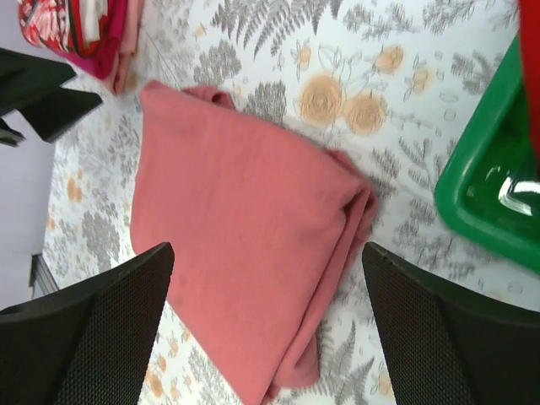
Distance, please: fingertips to the pink cloth at x=265, y=214. [inches]

4.3

If the hand keeps moving straight where it points, how far until the fingertips are level with the green tray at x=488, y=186? [inches]

1.7

need to line the fingers up with the green tray, which way, left or right?

right

